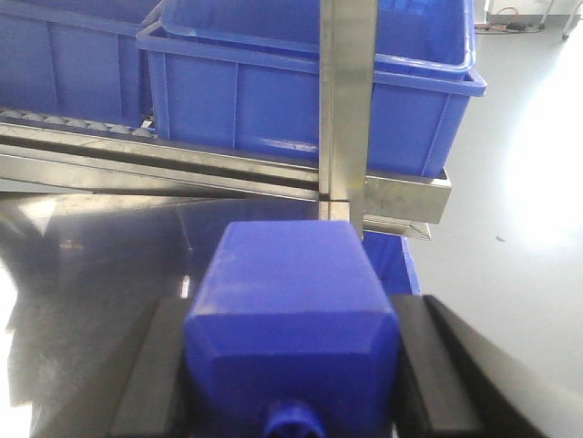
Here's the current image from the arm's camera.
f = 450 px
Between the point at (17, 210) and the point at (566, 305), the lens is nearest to the point at (17, 210).
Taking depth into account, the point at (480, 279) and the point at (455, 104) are 118.0 centimetres apart.
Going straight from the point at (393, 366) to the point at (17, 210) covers 65.9 centimetres.
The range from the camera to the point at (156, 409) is 7.2 centimetres.
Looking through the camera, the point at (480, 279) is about 162.4 centimetres away.
